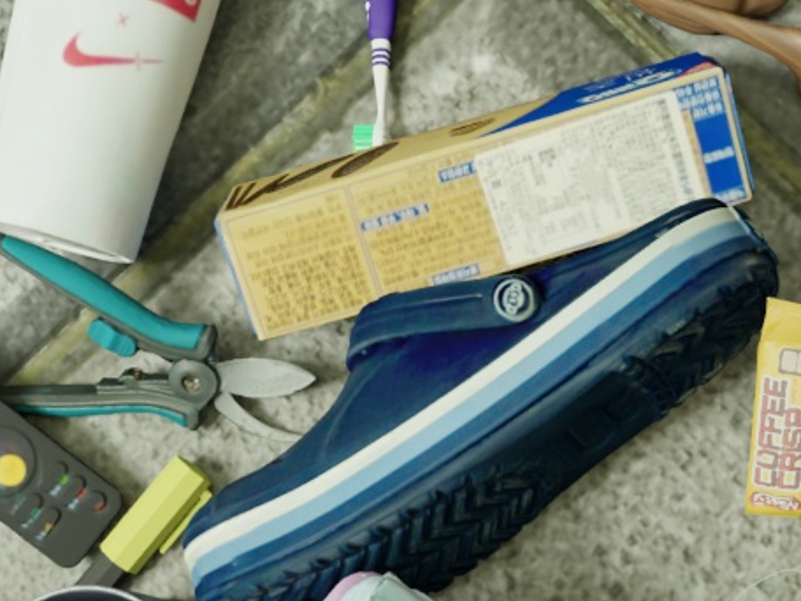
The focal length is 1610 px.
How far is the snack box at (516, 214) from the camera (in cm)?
64.7
